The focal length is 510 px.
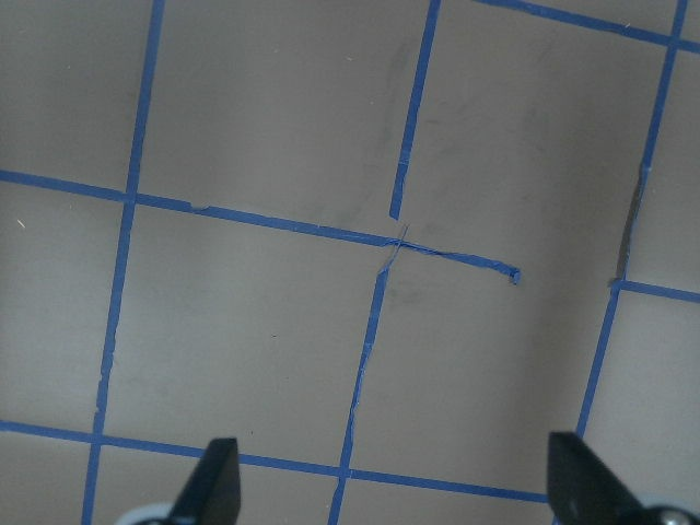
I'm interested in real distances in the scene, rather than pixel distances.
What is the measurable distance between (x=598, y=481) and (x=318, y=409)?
413mm

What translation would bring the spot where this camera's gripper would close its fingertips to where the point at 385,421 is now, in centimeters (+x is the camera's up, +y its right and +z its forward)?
(-10.2, 2.2, 35.4)

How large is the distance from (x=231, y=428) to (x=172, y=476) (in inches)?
3.05

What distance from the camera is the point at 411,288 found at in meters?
0.498

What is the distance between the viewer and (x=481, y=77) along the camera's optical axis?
475 millimetres

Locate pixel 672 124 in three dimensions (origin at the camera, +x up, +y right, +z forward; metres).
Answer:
(0.137, 0.313, 0.493)

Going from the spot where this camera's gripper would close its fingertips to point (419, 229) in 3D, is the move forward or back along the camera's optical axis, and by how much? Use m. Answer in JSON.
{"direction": "forward", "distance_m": 0.330}

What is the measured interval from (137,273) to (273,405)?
18.3cm

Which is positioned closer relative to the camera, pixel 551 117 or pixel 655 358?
pixel 551 117

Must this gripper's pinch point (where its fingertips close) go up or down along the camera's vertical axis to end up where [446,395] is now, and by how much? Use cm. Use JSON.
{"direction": "down", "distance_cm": 7.5}

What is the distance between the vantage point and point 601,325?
0.517 metres

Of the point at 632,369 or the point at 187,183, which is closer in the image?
the point at 187,183

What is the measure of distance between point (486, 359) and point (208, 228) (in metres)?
0.302

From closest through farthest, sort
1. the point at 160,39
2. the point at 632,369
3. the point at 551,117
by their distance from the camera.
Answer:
the point at 160,39 → the point at 551,117 → the point at 632,369

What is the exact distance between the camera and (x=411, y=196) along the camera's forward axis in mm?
485

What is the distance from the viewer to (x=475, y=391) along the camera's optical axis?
517 mm

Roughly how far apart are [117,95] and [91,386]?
0.902 ft

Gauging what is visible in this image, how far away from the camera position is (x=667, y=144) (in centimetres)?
49.6

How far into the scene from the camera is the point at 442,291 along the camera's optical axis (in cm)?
50.0

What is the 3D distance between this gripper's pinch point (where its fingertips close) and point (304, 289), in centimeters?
33.7

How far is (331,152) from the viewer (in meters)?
0.475

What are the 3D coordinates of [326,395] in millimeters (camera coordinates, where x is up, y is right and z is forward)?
(-131, -25, 507)

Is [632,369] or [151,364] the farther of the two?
[632,369]

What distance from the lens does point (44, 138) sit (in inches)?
17.94

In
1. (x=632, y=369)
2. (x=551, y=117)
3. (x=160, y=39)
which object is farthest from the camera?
(x=632, y=369)

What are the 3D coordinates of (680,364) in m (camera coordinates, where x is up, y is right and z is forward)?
(-0.105, 0.344, 0.529)

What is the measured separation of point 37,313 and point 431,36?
44.9 cm
